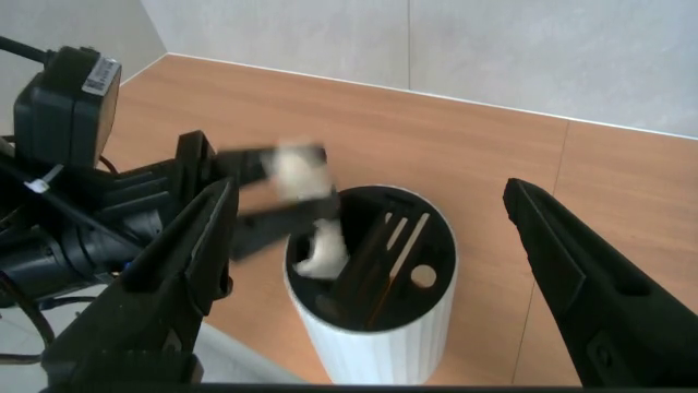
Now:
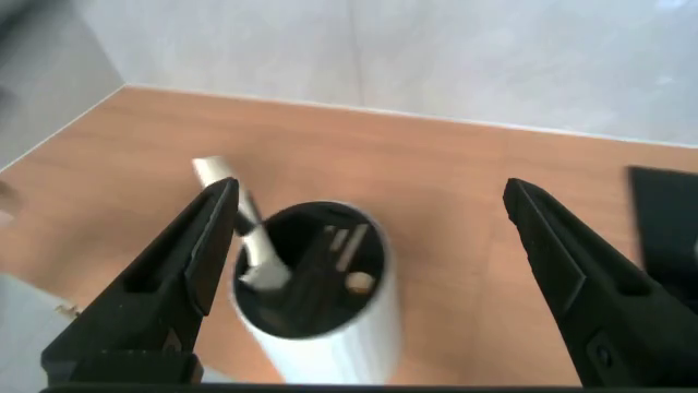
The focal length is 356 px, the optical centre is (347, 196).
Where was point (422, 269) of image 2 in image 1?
[469, 264]
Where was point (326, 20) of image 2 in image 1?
out of view
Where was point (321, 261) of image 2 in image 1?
[379, 251]
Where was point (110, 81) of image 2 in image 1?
[154, 49]
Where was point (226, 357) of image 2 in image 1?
[264, 336]
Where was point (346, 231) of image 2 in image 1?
[406, 220]
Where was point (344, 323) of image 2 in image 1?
[405, 318]
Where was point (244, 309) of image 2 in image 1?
[300, 296]
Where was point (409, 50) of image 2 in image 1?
[469, 31]
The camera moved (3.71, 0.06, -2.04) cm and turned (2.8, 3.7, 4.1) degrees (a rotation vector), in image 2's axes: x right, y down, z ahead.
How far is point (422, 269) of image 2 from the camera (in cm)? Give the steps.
Match in image 1: (469, 264)
Lens distortion: small
Without the rotation = (469, 264) rotated by (-2.8, -3.7, -4.1) degrees = (450, 273)
Disparity in x = 450 − 422 = 28 px
Pixels from centre = 450 − 347 = 103 px
Depth = (focal length × move right − pixels from centre × move ahead) / disparity = (356 × 3.71 − 103 × (-2.04)) / 28 = (1320.76 − (-210.12)) / 28 = 1530.88 / 28 = 54.7 cm
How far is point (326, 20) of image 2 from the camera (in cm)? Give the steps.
Match in image 1: out of view, so can't triangulate
Depth ≈ 70.1 cm
